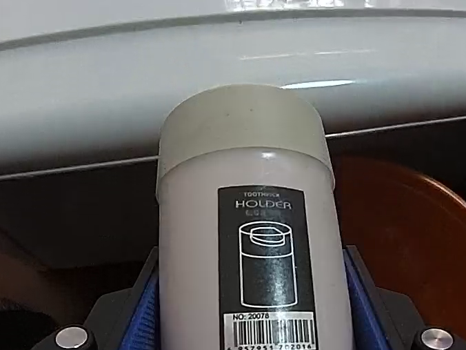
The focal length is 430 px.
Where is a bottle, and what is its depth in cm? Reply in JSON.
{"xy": [255, 298], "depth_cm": 8.0}
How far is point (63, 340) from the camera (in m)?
0.074
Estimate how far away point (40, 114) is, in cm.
17.0
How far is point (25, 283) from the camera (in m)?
0.475
